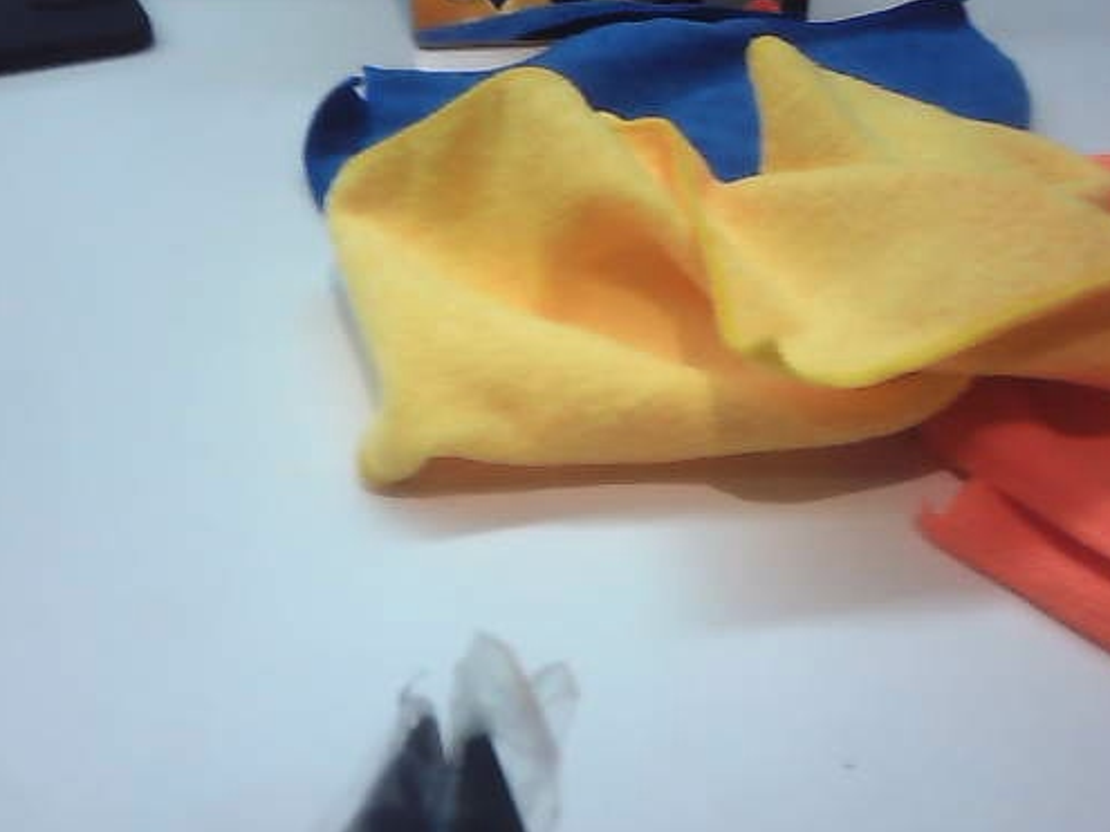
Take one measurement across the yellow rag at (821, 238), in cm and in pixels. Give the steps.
Real span ~ 19.6 cm
Opposite edges: (352, 296), (1100, 204)
Span in pixels = sqrt((1100 - 352)**2 + (296 - 204)**2) = 754 px
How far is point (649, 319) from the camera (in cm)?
29.0
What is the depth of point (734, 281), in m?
0.259
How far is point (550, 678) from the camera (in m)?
0.225
